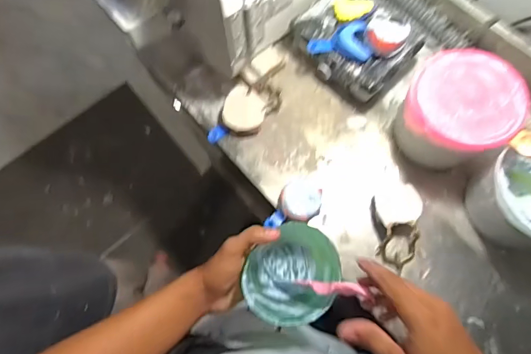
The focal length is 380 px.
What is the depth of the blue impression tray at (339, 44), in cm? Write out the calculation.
Opposite edges: (306, 49), (371, 49)
Physical span ~ 11.7 cm
Span in pixels = 371 - 306 = 65 px
Distance = focal length * physical span / span in pixels = 380 * 11.7 / 65 = 68.4 cm
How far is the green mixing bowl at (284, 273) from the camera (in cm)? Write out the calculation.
Opposite edges: (289, 221), (289, 328)
Physical span ~ 14.0 cm
Span in pixels = 328 - 221 = 107 px
Distance = focal length * physical span / span in pixels = 380 * 14.0 / 107 = 49.7 cm
